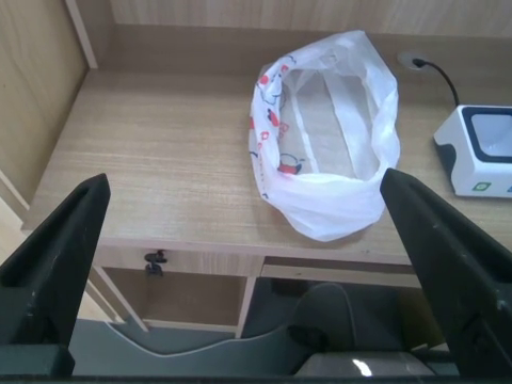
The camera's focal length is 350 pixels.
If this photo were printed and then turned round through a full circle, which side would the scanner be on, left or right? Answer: right
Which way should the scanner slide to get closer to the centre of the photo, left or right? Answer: left
